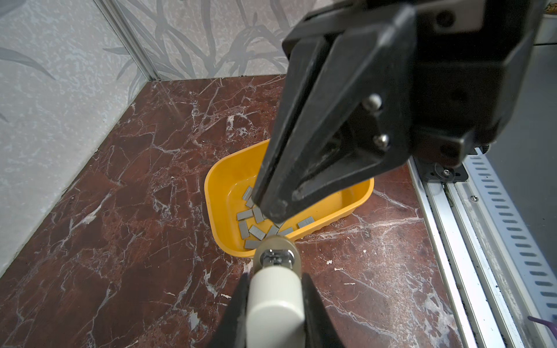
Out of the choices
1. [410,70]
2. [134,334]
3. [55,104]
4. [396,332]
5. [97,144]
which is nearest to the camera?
[410,70]

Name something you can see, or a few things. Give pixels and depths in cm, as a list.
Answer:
- staples (257, 232): 32.0 cm
- cream block (276, 313): 6.7 cm

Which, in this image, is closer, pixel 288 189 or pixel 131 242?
pixel 288 189

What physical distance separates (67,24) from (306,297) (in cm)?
74.2

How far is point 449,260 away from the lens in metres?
0.28

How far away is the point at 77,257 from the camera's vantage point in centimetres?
34.1

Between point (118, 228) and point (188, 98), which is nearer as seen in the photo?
point (118, 228)

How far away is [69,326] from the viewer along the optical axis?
11.23 inches

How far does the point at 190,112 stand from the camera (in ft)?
1.73

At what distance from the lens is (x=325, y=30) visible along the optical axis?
9.0 centimetres

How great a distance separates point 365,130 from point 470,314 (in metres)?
0.31

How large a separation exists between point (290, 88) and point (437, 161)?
3.08 inches

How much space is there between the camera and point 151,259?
324 millimetres

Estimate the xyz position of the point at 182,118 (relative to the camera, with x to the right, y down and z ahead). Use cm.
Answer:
(-25.0, -13.3, 51.3)

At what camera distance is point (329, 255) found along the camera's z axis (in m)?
0.30

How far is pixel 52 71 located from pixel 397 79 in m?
0.69

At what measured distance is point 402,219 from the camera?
1.021 feet

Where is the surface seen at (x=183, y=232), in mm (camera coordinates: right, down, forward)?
(-166, 97, 344)
